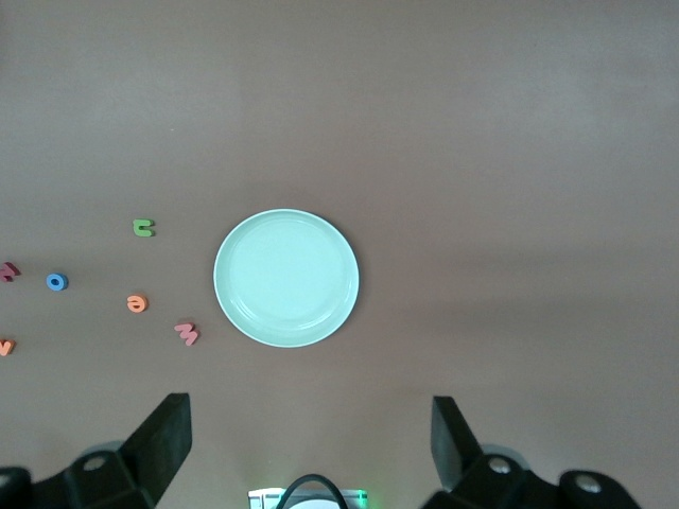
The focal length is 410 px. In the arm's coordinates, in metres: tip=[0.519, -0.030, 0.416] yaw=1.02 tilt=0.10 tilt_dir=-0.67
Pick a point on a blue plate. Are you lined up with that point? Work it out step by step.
Blue plate: at (286, 267)
Where the gripper would land: (334, 237)
Error right in the picture ≈ -0.068 m
Error up in the picture ≈ -0.045 m
Picture right, in the arm's axes = (cos(yaw), sin(yaw)) = (cos(1.02), sin(1.02)) = (0.523, 0.852)
Picture up, in the arm's axes = (-sin(yaw), cos(yaw)) = (-0.852, 0.523)
Move = error right × picture right + error up × picture up = -0.068 × (0.523, 0.852) + (-0.045) × (-0.852, 0.523) = (0.003, -0.081) m
Goal = tip + move = (0.519, -0.030) + (0.003, -0.081) = (0.522, -0.111) m
Distance to move = √(0.003² + (-0.081)²) = 0.081 m
Lined up (within 0.02 m)? 0.081 ≥ 0.02, so no
